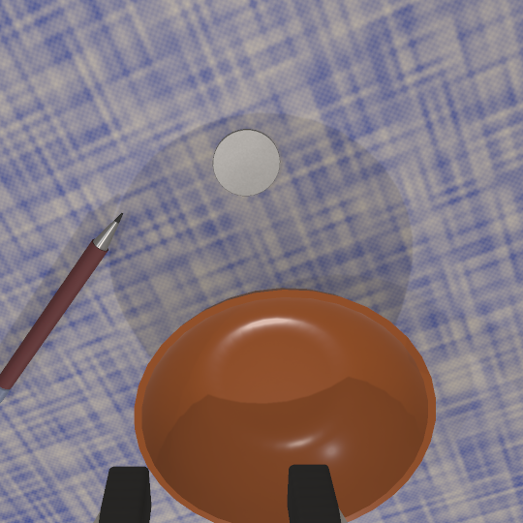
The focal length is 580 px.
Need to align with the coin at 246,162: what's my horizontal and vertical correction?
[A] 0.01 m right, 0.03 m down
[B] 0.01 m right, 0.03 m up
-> B
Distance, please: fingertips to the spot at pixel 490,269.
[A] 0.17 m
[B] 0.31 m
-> A
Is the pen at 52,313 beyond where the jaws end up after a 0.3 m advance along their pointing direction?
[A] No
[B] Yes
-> A
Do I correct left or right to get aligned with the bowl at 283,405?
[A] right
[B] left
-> A
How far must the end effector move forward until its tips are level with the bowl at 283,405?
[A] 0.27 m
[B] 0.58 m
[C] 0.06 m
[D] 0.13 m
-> D
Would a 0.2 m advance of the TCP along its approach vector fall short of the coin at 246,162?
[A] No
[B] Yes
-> A
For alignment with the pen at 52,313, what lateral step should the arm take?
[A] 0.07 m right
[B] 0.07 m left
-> B
